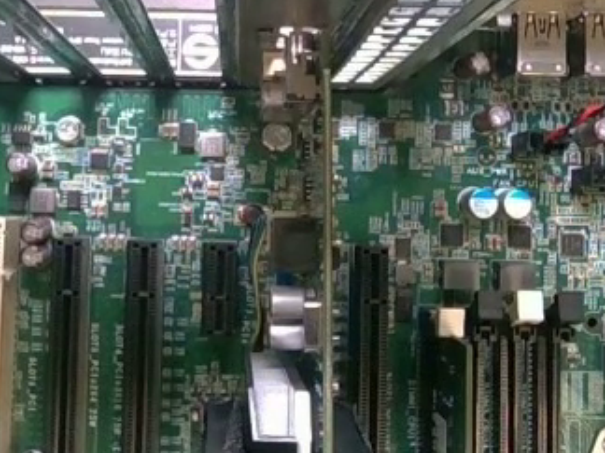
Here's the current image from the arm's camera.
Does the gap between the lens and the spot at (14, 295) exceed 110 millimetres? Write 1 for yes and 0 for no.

1

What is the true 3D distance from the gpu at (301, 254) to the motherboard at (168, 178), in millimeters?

About 48 millimetres.

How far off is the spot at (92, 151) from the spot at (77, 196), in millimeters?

About 13 millimetres.

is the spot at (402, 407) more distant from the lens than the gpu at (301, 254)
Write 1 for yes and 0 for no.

1

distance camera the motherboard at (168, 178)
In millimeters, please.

About 205 millimetres.

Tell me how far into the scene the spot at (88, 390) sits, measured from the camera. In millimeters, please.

About 204 millimetres.

